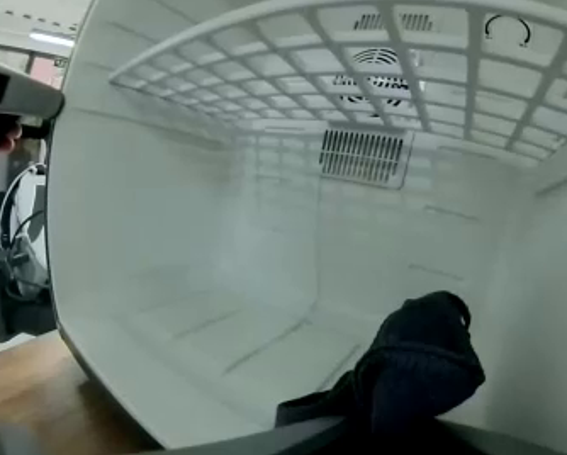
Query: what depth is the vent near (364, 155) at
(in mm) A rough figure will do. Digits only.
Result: 263
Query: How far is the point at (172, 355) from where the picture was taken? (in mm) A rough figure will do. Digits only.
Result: 188
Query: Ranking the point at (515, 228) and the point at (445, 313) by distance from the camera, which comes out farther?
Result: point at (515, 228)
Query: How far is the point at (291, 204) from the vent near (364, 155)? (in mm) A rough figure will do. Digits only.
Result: 101
